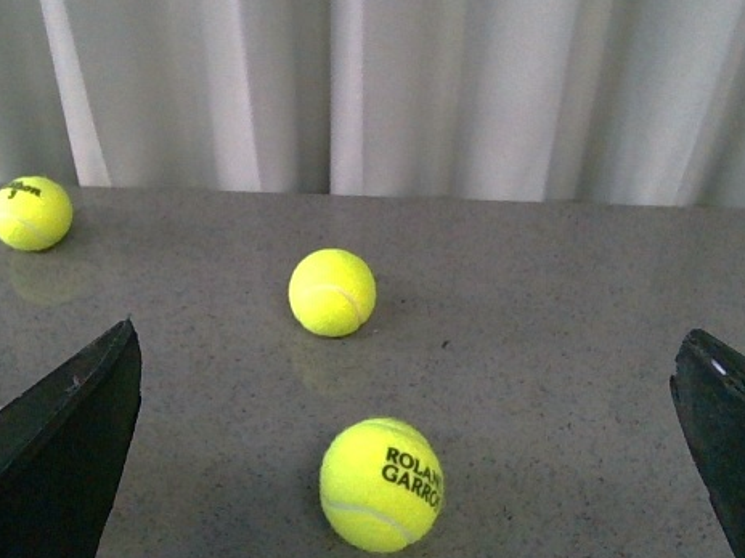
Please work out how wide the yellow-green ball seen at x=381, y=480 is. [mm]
65 mm
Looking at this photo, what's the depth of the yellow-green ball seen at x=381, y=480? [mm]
320 mm
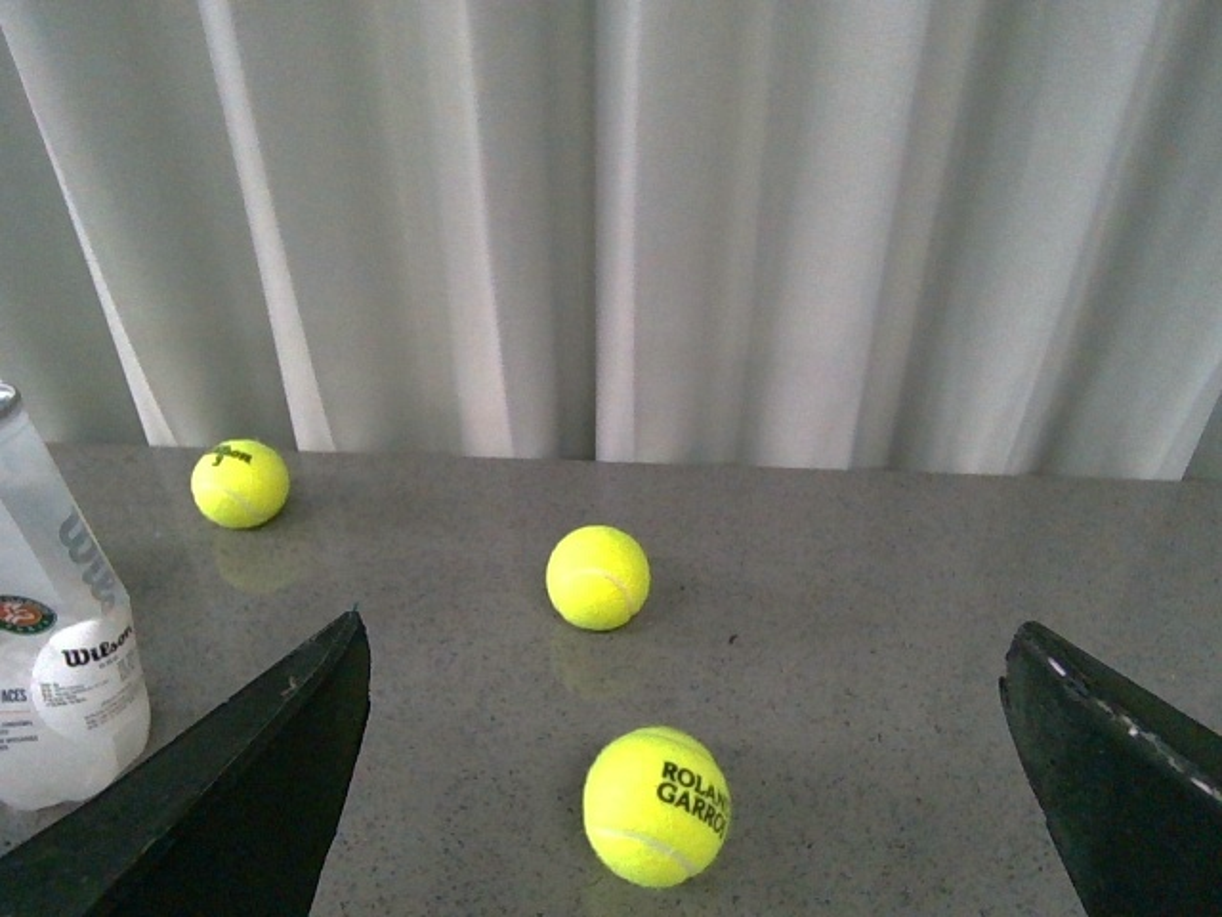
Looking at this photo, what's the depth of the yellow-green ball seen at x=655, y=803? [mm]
320 mm
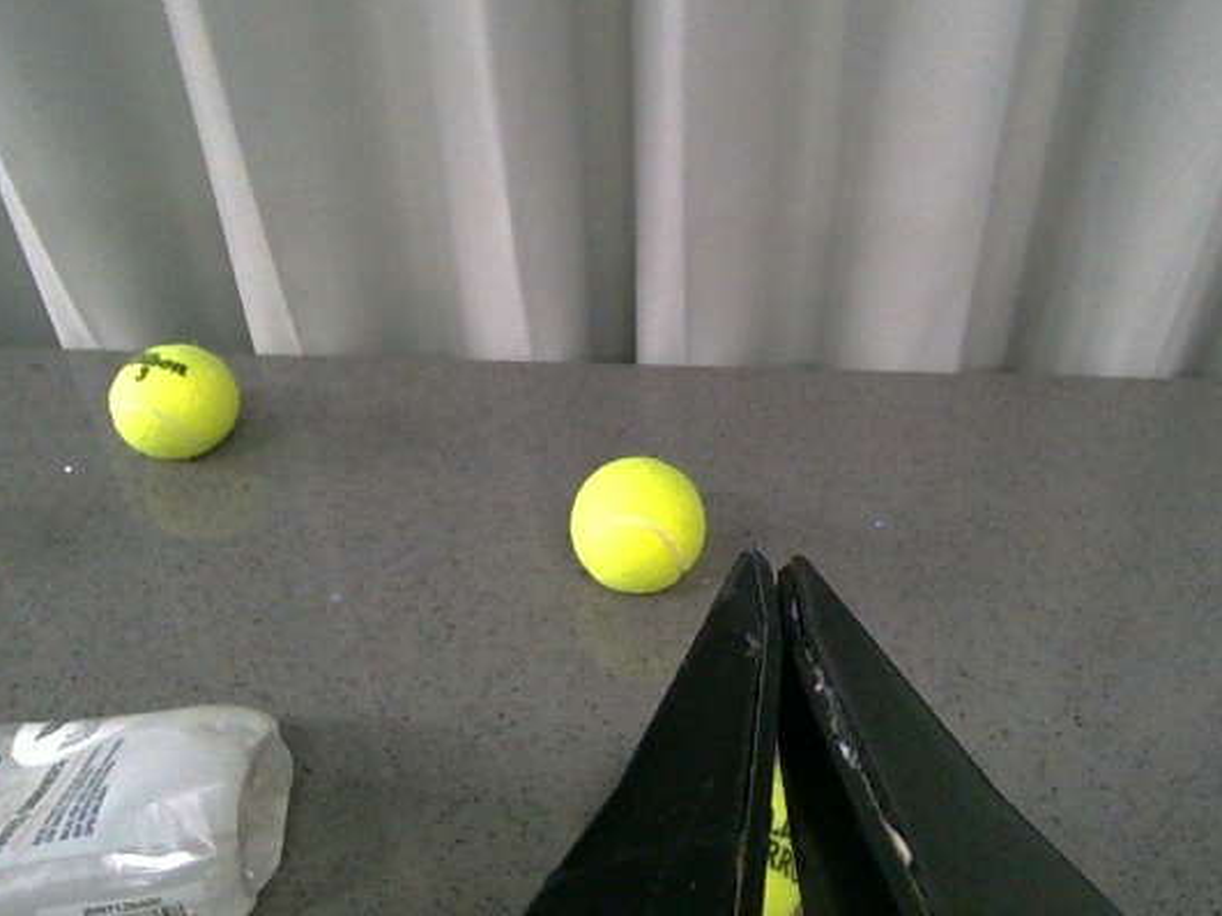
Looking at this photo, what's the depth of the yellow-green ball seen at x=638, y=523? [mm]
435 mm
